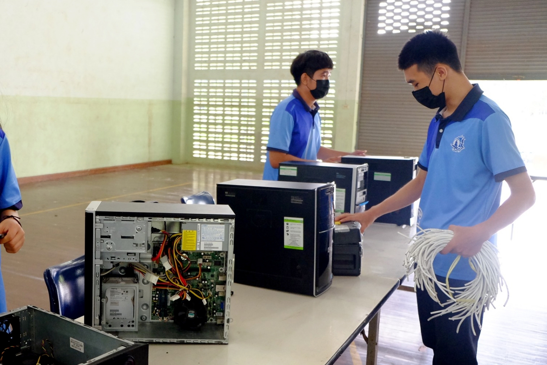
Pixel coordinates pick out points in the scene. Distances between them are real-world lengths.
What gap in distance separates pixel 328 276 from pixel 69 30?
23.8 ft

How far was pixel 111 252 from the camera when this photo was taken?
1156 mm

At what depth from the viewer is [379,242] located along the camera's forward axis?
240 cm

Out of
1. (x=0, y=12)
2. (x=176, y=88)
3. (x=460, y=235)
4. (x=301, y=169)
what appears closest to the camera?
(x=460, y=235)

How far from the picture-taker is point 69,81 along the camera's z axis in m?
7.62

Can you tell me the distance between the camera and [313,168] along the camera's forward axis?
2307mm

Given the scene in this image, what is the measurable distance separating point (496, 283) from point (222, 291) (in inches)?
34.3

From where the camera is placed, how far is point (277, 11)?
30.1 ft

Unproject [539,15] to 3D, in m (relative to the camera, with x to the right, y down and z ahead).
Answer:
(4.04, -2.53, 7.12)

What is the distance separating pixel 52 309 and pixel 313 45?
8.06 m

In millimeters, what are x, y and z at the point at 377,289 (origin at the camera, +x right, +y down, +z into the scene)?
(378, 391, 1704)

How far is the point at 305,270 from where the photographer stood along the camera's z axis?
158cm

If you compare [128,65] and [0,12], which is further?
[128,65]

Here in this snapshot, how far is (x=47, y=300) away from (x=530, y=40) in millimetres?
7460

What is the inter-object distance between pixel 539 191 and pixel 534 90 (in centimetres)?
162

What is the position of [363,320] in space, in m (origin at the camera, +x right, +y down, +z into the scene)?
(0.27, 0.42, 1.43)

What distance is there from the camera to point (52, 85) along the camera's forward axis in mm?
7336

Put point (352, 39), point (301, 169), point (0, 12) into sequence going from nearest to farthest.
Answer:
point (301, 169)
point (0, 12)
point (352, 39)

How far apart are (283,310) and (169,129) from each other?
30.0ft

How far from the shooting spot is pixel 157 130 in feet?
32.2

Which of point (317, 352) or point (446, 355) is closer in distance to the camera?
point (317, 352)

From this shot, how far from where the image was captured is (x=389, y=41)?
8.22 m

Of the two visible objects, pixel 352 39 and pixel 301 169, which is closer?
pixel 301 169
